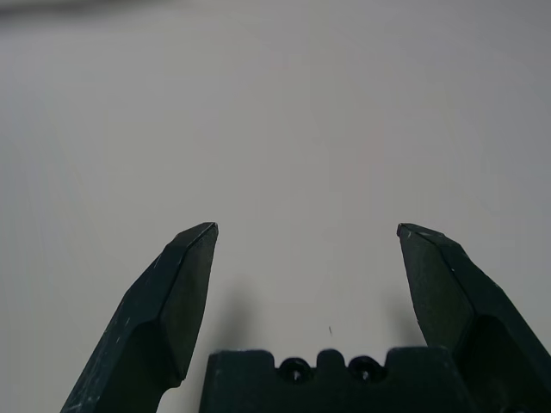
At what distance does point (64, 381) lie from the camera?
0.383 ft

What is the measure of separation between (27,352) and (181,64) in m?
0.238

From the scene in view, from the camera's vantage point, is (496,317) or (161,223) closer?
(496,317)

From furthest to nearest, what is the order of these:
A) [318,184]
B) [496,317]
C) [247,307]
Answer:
[318,184] > [247,307] > [496,317]

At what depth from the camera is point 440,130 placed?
263mm

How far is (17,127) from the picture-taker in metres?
0.205

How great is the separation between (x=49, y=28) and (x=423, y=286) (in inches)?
14.53

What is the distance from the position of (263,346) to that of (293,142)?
0.449 feet

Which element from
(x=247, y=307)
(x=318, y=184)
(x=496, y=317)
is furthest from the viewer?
(x=318, y=184)

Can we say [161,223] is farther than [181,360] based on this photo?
Yes

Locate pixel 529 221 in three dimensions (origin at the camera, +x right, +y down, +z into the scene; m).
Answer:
(0.158, 0.008, 0.204)

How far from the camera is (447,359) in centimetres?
6.2

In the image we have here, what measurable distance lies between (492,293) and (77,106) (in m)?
0.253

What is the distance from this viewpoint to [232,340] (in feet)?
0.440

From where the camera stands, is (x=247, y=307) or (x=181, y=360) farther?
(x=247, y=307)

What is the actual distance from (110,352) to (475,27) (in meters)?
0.575

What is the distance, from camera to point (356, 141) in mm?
237

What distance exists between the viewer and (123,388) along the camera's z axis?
6.8cm

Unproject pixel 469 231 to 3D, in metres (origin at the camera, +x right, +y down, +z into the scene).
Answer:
(0.114, 0.013, 0.192)

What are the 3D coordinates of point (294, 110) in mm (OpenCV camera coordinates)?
(17, -73, 255)

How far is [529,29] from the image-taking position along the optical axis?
1.590ft

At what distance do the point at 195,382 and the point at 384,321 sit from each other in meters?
0.082

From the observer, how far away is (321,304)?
0.150 meters
